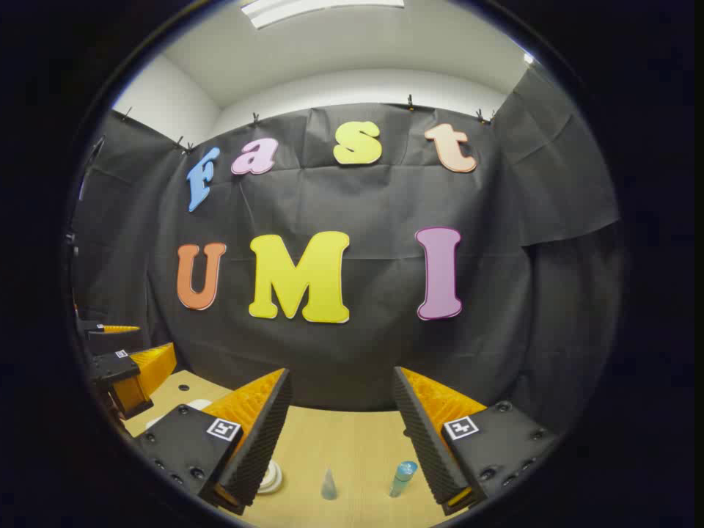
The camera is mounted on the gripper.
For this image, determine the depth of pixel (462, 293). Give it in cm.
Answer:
Somewhere near 70.0 cm.
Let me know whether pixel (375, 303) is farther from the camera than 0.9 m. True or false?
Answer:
false
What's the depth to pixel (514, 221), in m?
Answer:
Roughly 0.777 m from the viewpoint.
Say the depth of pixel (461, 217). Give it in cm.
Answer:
That's 74.1 cm.
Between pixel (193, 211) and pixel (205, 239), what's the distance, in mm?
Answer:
That's roughly 249 mm.
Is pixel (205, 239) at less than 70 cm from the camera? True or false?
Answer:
false
